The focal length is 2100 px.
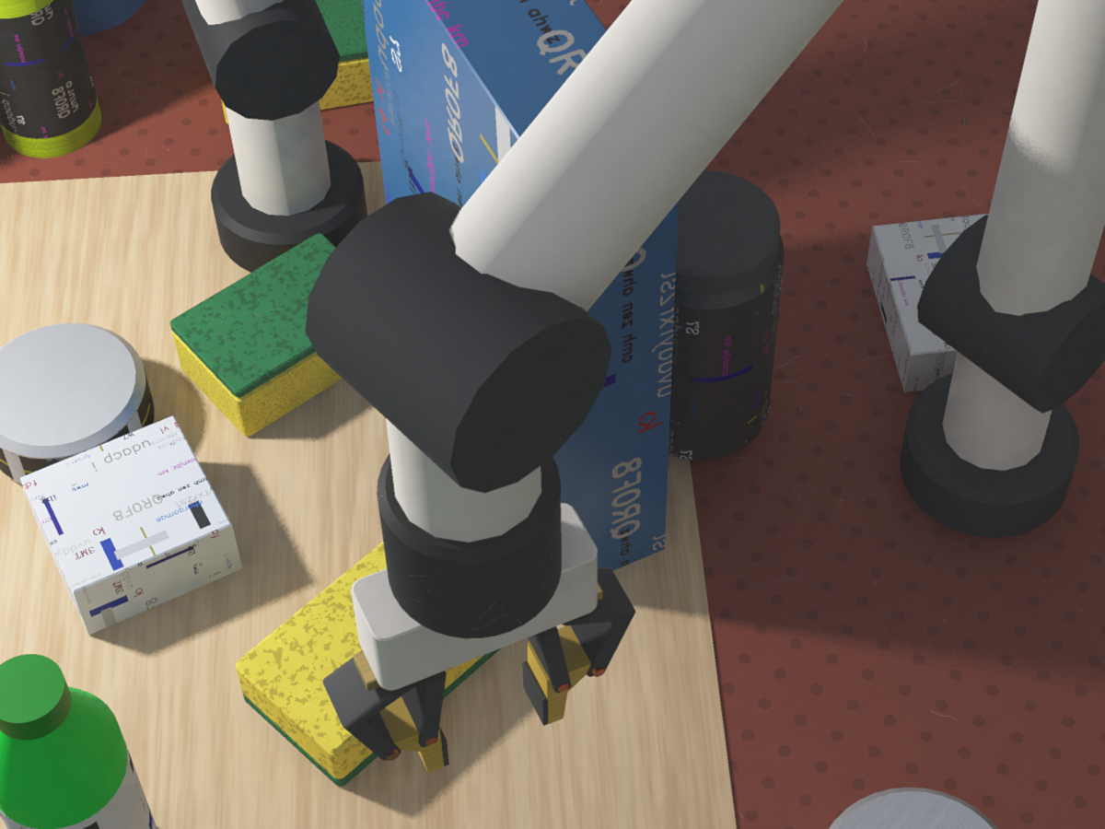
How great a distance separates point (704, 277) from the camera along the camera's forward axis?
0.927 m

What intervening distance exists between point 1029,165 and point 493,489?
325 mm

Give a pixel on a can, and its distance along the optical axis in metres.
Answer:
(67, 395), 1.024 metres

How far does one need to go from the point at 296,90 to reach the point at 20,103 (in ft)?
0.683

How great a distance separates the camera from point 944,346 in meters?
1.039

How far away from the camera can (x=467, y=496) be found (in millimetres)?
648

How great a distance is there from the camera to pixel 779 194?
1.147m

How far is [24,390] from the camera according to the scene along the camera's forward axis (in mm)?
1027

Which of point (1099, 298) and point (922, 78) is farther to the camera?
point (922, 78)

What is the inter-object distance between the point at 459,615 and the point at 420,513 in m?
0.045

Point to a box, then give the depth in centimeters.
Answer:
(132, 524), 97.3 centimeters

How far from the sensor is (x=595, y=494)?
940 millimetres

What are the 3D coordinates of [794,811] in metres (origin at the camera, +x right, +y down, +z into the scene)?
(0.106, 0.174, 0.918)

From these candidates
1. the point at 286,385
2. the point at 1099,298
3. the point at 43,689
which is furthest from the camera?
the point at 286,385

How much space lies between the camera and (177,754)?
94.0cm

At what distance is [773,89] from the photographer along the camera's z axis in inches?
47.18

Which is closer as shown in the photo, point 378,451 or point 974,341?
point 974,341

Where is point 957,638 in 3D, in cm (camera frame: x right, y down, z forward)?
(18.7, 10.4, 97.1)

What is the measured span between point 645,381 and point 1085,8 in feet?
0.785
